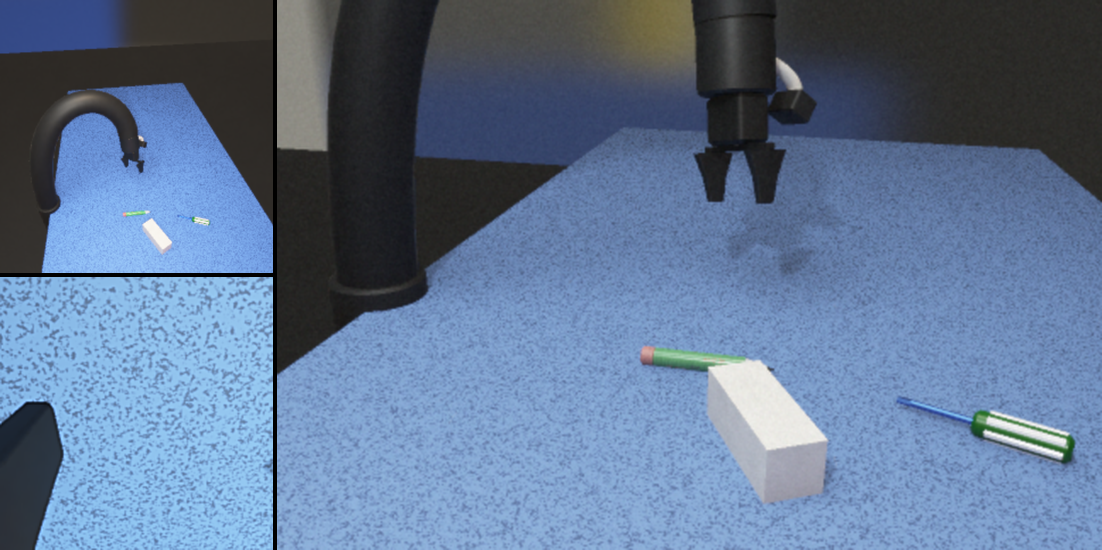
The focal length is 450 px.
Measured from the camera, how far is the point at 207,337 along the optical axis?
194 mm

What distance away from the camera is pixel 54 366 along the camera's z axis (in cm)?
19.9

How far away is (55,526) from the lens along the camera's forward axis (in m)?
0.267

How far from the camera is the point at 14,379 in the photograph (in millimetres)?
202
